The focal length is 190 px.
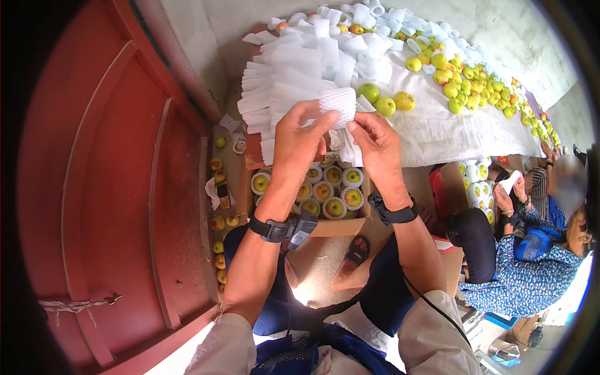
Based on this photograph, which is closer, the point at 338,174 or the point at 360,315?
the point at 360,315

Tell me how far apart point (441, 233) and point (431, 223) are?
0.106 m

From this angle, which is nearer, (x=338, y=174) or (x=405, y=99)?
(x=405, y=99)

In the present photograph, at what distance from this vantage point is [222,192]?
83.0 centimetres

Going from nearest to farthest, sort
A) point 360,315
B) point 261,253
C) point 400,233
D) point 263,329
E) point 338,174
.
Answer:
point 261,253 → point 400,233 → point 263,329 → point 360,315 → point 338,174

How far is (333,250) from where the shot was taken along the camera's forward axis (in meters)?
0.814

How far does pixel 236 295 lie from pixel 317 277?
1.866 feet

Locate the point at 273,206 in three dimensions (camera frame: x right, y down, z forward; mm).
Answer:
(-49, 20, 263)

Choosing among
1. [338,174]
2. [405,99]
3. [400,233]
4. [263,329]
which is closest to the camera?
[400,233]

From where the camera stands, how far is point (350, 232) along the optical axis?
0.644m

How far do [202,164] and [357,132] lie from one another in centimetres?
80.1

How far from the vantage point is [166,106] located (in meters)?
0.526

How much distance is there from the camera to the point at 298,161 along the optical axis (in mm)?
252

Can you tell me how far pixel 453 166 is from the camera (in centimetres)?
70.3

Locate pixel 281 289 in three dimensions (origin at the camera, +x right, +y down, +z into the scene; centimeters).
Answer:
(-5.9, 21.8, 38.7)

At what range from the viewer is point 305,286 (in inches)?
30.65

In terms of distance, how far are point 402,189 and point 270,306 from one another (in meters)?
0.365

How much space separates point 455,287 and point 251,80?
107.7 cm

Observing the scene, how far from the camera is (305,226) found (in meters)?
0.304

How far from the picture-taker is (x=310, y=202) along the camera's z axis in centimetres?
66.2

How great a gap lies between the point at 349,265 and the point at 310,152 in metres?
0.613

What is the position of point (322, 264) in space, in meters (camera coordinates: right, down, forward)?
(0.061, 0.317, 0.800)

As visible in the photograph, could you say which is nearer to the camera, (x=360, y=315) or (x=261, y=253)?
(x=261, y=253)
